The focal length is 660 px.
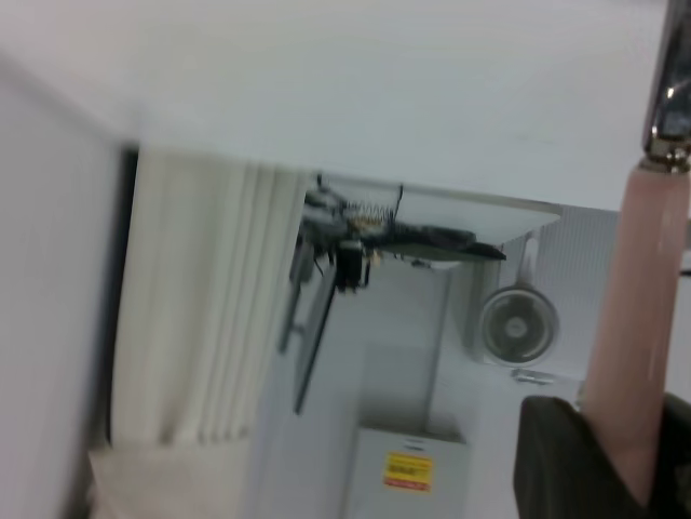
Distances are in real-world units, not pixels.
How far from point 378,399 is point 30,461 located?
9.275ft

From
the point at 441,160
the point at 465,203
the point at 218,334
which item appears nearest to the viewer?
the point at 441,160

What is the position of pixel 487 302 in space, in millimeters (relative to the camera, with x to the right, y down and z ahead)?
(640, 161, 2848)

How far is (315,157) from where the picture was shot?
65.1 cm

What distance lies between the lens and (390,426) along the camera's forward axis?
3.381m

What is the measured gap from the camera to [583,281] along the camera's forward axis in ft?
9.869

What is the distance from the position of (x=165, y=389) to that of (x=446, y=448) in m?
2.815

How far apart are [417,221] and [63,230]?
97.3 cm

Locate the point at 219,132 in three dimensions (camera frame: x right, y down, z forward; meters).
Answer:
(-0.112, -0.124, 0.615)

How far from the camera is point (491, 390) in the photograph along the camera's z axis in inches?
132.60

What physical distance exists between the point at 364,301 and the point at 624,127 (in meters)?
2.983

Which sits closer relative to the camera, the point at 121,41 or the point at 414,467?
the point at 121,41

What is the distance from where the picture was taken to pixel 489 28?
0.332 metres

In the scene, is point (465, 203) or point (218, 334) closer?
point (218, 334)

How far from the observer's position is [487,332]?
2.845 meters

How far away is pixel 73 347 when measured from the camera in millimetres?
701

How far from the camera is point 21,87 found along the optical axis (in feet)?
1.764

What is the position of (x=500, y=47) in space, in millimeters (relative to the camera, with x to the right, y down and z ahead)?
(85, -116, 351)

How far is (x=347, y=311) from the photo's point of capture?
3414 millimetres

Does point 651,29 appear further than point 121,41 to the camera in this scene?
No

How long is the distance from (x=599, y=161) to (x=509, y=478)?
3111 mm

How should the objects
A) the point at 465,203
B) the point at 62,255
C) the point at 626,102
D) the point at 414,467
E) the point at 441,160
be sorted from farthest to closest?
the point at 414,467, the point at 465,203, the point at 62,255, the point at 441,160, the point at 626,102

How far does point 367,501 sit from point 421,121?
10.258 ft
